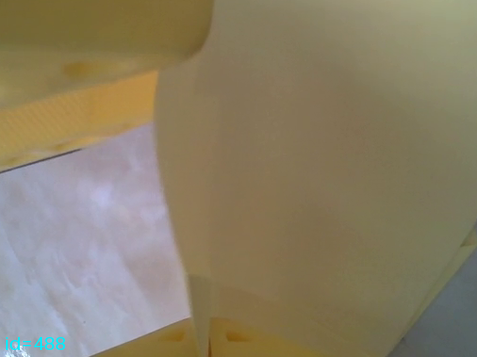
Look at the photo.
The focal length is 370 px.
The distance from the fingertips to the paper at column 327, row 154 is 58 millimetres.
